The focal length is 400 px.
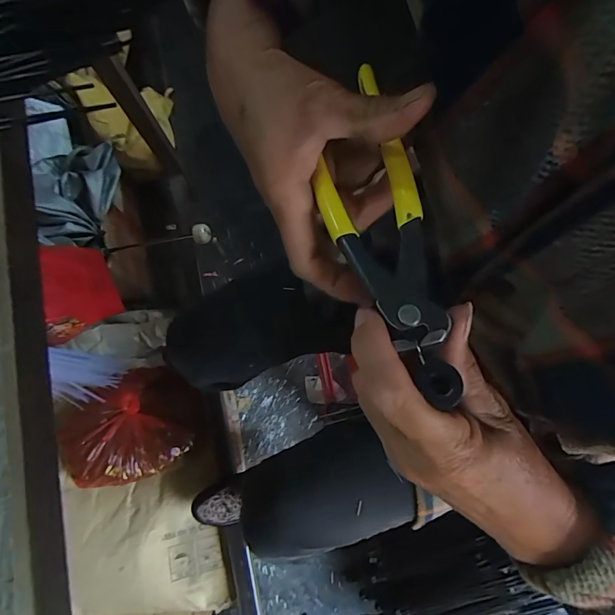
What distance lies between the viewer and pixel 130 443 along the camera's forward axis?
2.839 feet

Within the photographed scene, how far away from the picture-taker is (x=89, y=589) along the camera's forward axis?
32.26 inches

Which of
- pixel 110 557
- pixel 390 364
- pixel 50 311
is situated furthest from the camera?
pixel 110 557

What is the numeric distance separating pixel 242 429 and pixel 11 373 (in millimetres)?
800

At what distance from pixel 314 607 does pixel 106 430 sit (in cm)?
61.9

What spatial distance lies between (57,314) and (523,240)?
2.228 feet

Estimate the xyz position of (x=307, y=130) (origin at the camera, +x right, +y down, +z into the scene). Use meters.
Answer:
(0.000, -0.081, 0.184)

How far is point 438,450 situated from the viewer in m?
0.16

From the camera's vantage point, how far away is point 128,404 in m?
0.88

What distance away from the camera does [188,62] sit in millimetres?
960

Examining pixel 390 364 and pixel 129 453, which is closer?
pixel 390 364

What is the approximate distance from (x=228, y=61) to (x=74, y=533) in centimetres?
97.3

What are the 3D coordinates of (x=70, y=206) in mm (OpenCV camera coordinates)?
(-504, -214, 855)

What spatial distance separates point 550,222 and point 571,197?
0.01 m

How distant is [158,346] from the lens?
3.316ft

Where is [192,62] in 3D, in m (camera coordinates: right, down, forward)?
(-0.276, -0.585, 0.963)

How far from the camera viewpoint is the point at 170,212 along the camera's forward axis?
3.947ft

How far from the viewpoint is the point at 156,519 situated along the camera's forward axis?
0.85 m

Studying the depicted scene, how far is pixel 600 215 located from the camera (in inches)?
6.28

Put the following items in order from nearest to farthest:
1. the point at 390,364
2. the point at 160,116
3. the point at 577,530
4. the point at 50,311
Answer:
1. the point at 390,364
2. the point at 577,530
3. the point at 50,311
4. the point at 160,116

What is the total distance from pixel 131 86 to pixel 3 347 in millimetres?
773

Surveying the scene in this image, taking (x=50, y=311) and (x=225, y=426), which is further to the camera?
(x=225, y=426)
